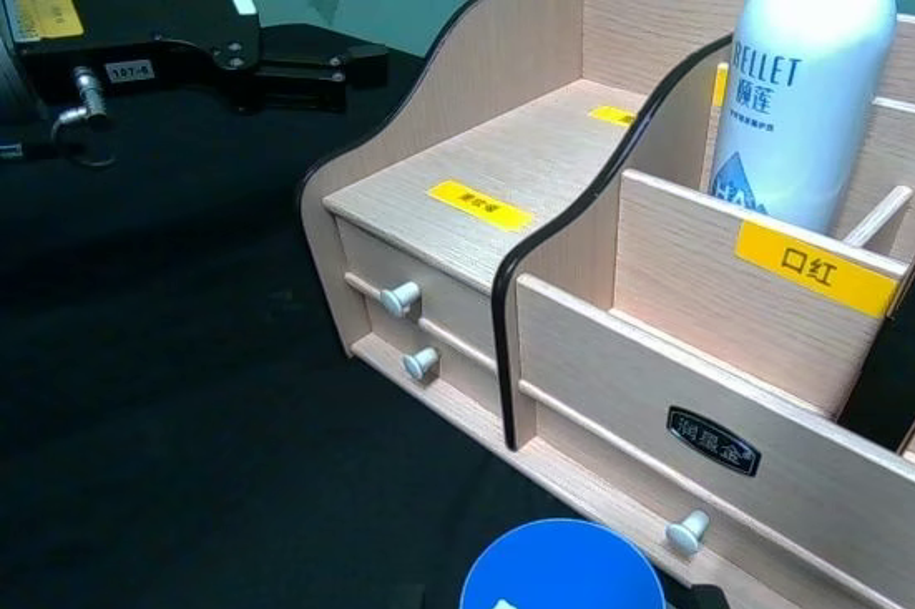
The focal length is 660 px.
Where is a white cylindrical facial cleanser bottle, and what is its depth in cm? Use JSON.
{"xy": [806, 57], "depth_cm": 17.7}
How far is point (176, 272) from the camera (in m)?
0.387
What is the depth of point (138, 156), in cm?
50.6
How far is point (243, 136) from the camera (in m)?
0.524
